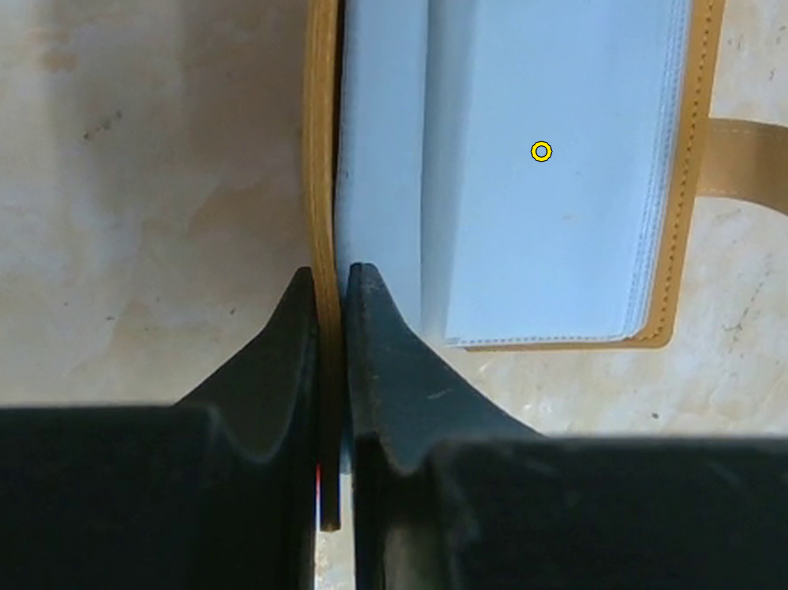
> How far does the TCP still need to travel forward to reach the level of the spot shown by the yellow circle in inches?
1.6 inches
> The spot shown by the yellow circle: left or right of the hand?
Right
